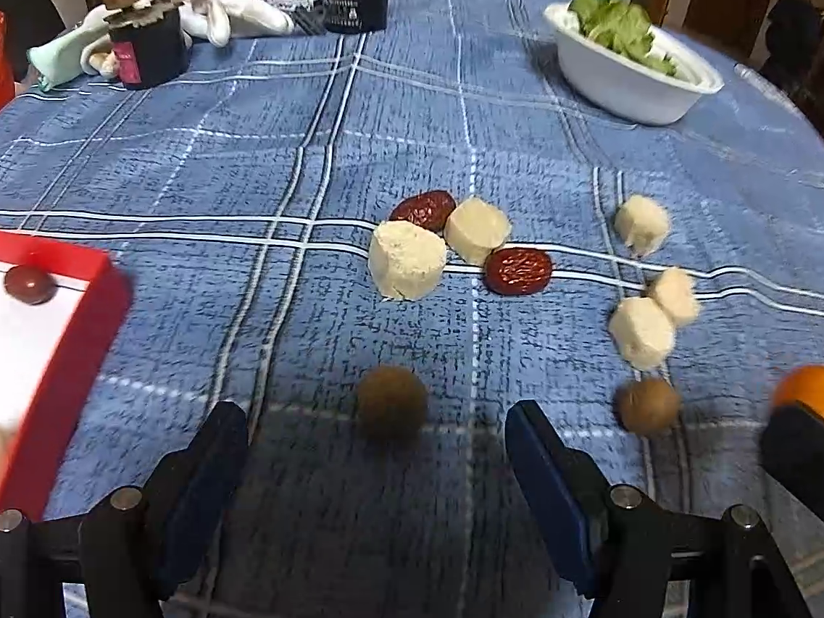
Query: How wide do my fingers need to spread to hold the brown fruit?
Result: 2.3 cm
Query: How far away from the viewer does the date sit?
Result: 15.3 cm
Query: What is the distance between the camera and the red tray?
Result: 12.7 cm
